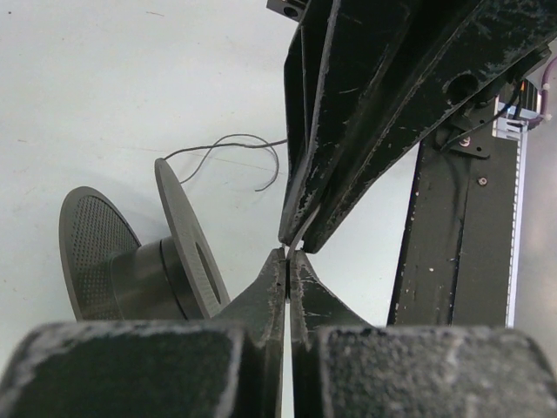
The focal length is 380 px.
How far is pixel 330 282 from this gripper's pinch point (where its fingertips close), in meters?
0.27

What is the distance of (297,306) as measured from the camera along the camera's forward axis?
0.291 feet

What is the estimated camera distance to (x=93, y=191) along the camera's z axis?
302mm

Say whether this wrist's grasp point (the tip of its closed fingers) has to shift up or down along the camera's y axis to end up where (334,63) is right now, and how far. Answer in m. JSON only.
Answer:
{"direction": "up", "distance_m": 0.058}

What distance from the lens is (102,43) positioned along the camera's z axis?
50.2cm

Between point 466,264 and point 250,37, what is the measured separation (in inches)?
15.66

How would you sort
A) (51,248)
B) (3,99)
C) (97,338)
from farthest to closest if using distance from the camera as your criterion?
(3,99) > (51,248) > (97,338)

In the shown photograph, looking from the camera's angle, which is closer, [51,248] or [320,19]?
[320,19]

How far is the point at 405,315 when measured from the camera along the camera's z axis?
0.40 meters

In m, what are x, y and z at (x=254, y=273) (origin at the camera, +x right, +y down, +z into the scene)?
(-0.026, 0.071, 0.411)

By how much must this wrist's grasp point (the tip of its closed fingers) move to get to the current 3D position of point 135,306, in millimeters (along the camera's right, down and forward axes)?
(-99, 45, 103)

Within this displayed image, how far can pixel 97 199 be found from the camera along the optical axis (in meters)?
0.30

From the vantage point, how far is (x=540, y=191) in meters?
0.44

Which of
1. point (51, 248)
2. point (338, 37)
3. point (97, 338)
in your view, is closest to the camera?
point (97, 338)

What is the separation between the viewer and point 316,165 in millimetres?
121

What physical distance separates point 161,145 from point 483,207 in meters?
0.39

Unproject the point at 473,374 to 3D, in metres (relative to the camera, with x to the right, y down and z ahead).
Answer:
(0.016, 0.014, 0.030)

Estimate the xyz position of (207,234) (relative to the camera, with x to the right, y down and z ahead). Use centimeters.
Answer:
(-7.9, 2.9, 42.4)

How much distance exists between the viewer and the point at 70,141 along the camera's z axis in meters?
0.46

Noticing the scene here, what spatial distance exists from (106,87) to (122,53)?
5.5cm

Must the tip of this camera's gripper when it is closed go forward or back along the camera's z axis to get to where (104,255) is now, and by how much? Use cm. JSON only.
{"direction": "forward", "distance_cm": 12.0}

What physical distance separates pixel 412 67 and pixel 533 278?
16.43 inches

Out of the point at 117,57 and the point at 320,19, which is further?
the point at 117,57

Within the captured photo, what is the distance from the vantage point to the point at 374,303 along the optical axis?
0.40 meters

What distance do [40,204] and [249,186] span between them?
0.24m

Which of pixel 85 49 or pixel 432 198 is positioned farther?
pixel 85 49

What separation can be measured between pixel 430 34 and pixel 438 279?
36.6cm
